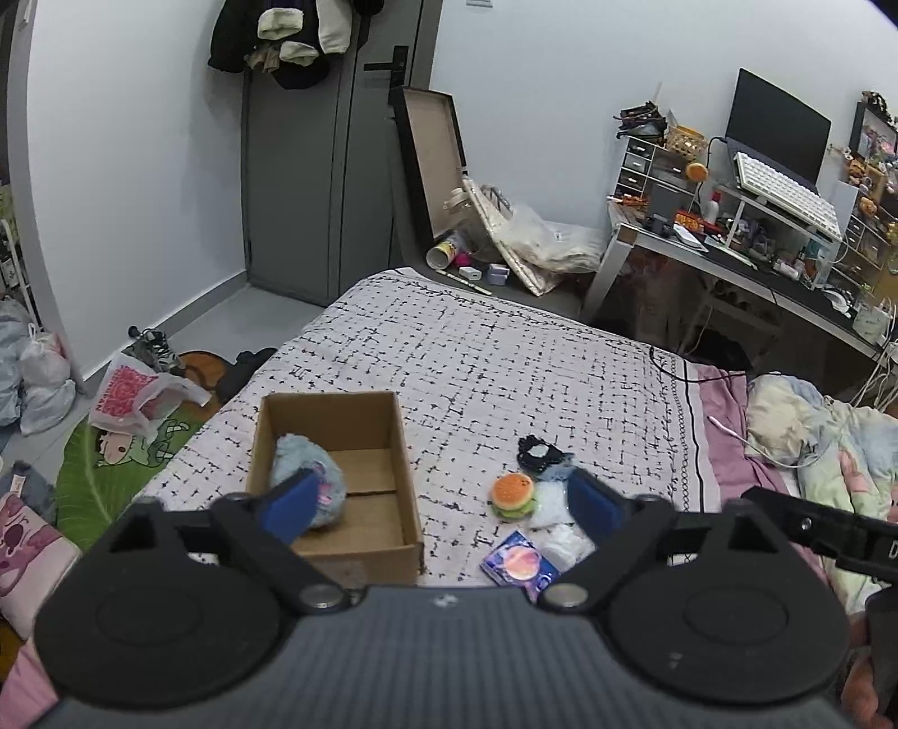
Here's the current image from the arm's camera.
Someone told to hand over the left one of the fluffy blue-grey plush near (294, 451) and the burger plush near (512, 499), as seen in this photo, gives the fluffy blue-grey plush near (294, 451). Was that wrong? No.
Suppose the fluffy blue-grey plush near (294, 451) is pushed on its left side, camera view. Does it slide toward the burger plush near (512, 499)? Yes.
